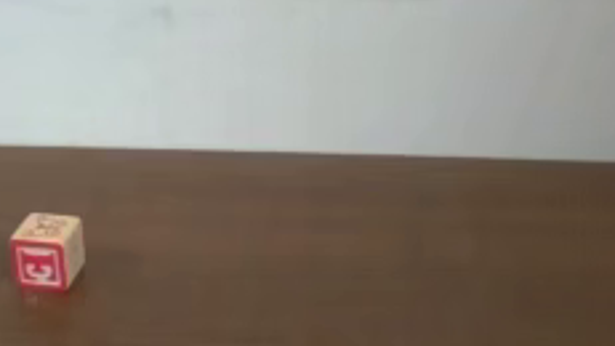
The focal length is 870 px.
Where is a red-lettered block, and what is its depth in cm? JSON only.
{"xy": [46, 246], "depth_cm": 46.0}
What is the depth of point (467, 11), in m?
0.569
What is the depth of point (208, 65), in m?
0.605
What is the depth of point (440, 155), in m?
0.618
